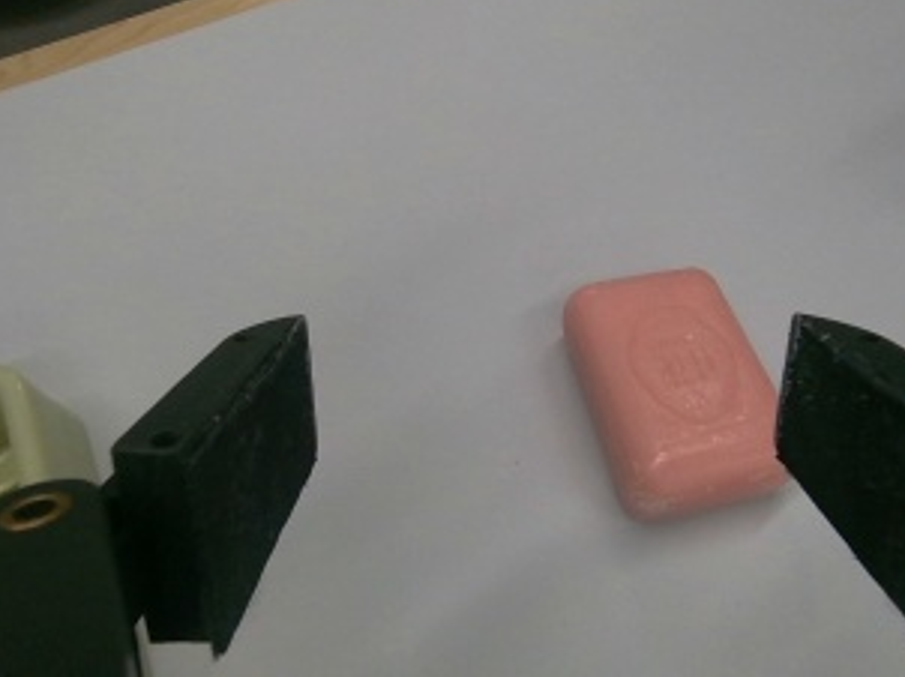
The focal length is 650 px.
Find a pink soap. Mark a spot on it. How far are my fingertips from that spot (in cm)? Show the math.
Where the fingertips would meet: at (535, 361), depth ≈ 11.4 cm
Pink soap: at (672, 372), depth ≈ 19.6 cm
Ahead = object depth - fingertip depth = 19.6 - 11.4 = 8.2 cm
Right of the fingertips ≈ 4.8 cm
Down from the fingertips ≈ 0.9 cm
Distance = sqrt(ahead^2 + right^2 + down^2) = sqrt(8.2^2 + 4.8^2 + 0.9^2) = 9.5 cm
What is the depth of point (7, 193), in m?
0.282
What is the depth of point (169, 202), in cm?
27.8
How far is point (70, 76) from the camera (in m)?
0.333
